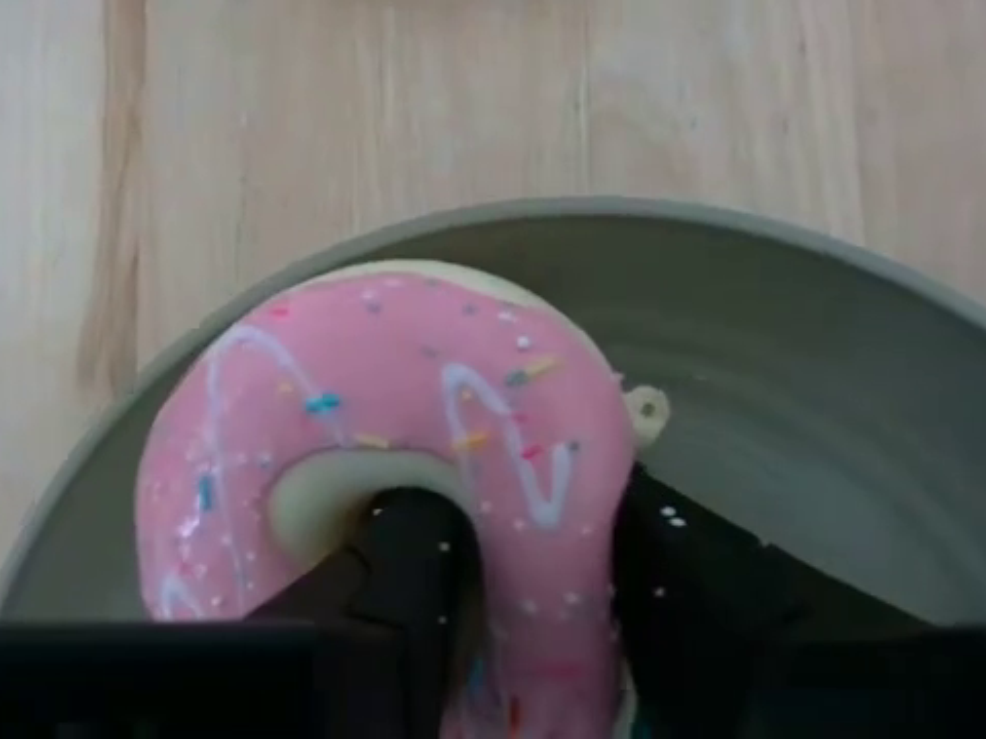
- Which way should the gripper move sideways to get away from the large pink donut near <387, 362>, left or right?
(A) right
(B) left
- A
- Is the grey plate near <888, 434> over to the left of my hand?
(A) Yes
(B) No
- B
